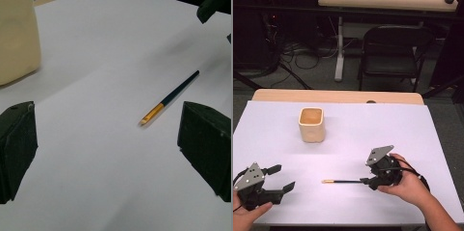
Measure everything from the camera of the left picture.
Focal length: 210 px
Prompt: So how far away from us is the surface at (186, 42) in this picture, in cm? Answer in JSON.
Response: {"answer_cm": 39.3}

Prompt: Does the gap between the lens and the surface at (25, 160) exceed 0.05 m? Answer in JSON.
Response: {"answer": true}

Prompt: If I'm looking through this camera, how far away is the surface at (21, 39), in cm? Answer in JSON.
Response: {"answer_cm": 22.8}

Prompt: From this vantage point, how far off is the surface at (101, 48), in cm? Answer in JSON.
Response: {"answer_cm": 34.2}

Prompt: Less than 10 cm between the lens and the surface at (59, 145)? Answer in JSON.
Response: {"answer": false}

